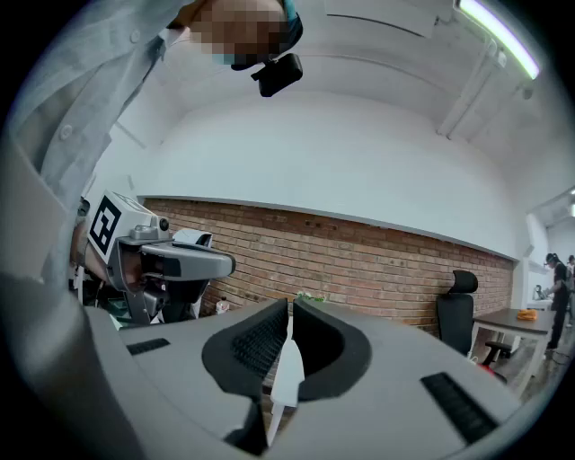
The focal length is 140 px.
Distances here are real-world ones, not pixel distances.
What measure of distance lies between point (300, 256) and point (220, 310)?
65.3cm

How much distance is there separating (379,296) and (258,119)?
1.926m

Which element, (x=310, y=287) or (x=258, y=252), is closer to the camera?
(x=310, y=287)

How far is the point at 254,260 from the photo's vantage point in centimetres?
97.4

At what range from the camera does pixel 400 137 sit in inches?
37.29

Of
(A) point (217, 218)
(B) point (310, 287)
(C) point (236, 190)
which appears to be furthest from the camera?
(A) point (217, 218)

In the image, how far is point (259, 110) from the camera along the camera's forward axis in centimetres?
121.8

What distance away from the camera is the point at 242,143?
109.3 cm

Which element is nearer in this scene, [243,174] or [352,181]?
[352,181]

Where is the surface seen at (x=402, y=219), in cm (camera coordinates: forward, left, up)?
(75.7, -76.2, 8.8)

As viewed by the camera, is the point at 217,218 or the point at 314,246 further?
the point at 217,218

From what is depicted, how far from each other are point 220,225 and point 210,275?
1107mm

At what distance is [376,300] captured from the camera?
2.550 ft

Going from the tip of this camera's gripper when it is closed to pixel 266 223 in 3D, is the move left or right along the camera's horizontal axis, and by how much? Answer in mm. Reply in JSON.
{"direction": "left", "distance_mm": 166}

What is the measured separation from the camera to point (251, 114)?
47.53 inches

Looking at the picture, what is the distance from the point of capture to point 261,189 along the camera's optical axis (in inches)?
37.26

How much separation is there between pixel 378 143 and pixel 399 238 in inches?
33.37

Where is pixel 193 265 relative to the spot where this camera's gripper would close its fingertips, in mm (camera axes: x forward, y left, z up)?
(9, 86, 21)

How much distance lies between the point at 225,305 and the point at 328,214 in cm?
92.4

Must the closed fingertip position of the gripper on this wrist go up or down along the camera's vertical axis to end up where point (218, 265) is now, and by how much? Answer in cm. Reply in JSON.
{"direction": "up", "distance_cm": 1.9}

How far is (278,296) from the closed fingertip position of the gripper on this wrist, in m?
0.869

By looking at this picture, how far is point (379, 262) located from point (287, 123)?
1.441 m

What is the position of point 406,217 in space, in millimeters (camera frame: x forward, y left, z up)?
(754, -805, 101)

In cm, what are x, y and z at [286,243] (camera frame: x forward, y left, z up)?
(97.6, 1.8, -7.5)

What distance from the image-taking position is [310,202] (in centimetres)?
87.3

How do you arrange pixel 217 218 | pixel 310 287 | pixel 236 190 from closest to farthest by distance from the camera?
1. pixel 310 287
2. pixel 236 190
3. pixel 217 218

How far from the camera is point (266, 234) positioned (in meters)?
1.014
